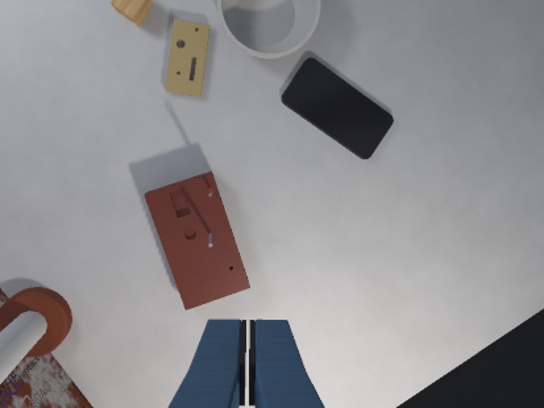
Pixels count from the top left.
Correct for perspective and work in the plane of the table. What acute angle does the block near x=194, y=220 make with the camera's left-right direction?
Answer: Approx. 73°.
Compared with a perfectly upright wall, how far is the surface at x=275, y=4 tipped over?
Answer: Approx. 90°.
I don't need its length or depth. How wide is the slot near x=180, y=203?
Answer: Approx. 0.02 metres.
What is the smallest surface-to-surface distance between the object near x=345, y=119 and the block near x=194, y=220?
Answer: Approx. 0.13 metres.
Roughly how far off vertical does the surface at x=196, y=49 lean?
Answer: Approx. 90°.
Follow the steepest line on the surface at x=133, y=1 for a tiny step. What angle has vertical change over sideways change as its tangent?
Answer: Approx. 1°.
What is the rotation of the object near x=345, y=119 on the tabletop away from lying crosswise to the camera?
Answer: Approx. 34°.
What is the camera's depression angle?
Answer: Approx. 77°.
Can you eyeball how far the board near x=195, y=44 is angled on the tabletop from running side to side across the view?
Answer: Approx. 81°.
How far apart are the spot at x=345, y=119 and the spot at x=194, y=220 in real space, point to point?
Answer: Approx. 0.25 metres.
